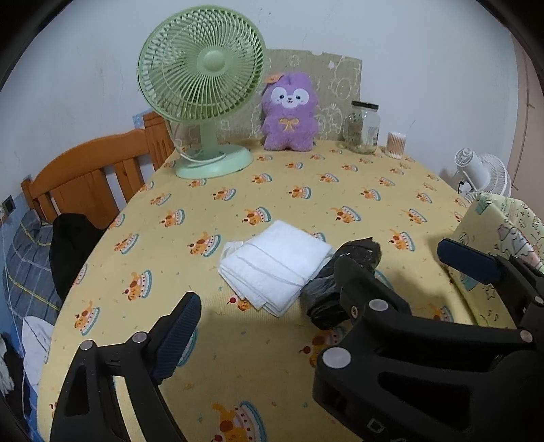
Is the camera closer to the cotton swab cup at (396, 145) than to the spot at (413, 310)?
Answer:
no
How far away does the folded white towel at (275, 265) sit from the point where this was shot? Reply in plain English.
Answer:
In camera coordinates, the folded white towel at (275, 265) has a depth of 16.7 cm.
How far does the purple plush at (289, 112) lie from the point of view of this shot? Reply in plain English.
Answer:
Along the camera's viewing axis, the purple plush at (289, 112) is 42.0 cm out.
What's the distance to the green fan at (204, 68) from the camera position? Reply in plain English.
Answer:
Relative to the camera, the green fan at (204, 68) sits at a depth of 21.0 cm.
